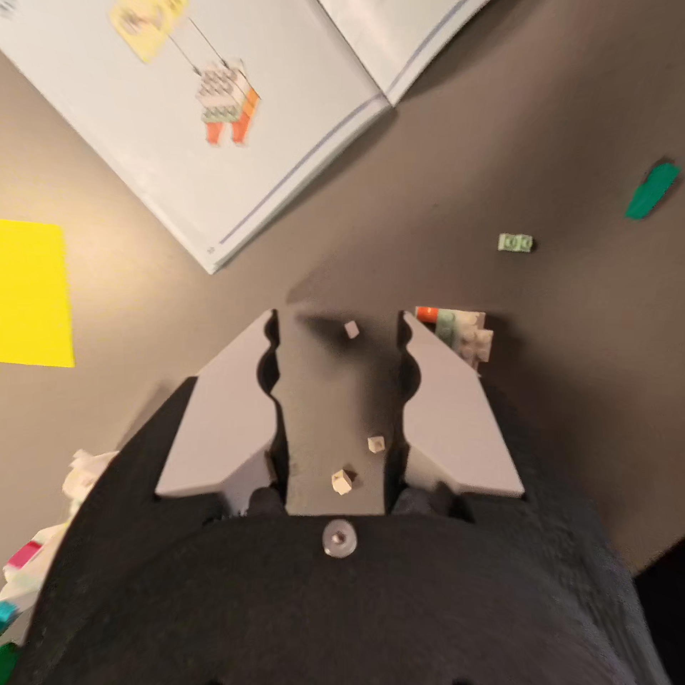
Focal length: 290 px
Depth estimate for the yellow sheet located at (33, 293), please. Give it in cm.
15.7 cm.

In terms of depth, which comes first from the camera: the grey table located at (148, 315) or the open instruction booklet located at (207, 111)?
It looks like the open instruction booklet is nearer.

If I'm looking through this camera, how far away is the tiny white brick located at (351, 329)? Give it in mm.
The depth is 163 mm.

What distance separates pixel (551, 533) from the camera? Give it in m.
It's about 0.055 m away.

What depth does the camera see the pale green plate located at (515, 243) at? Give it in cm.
Close to 15.5 cm.

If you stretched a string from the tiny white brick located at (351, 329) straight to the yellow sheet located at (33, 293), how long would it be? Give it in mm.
About 175 mm, straight-line.

